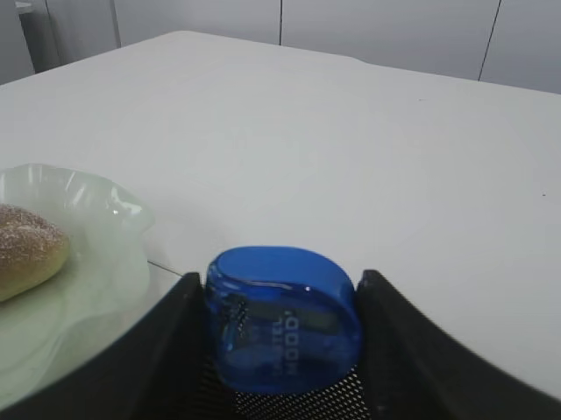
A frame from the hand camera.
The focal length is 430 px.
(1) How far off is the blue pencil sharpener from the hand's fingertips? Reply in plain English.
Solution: Approximately 1.8 cm.
